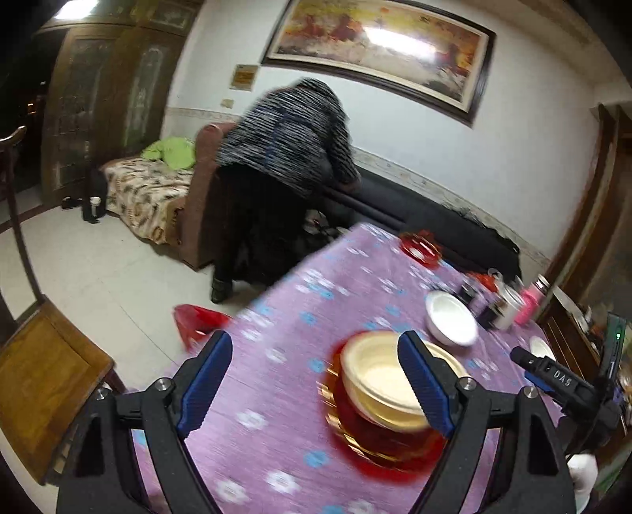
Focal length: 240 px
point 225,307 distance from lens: 1.3 m
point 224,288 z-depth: 1.3 m
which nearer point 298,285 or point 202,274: Point 298,285
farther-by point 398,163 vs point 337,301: 1.2 m
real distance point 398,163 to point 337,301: 1.6 m
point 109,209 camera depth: 1.5 m
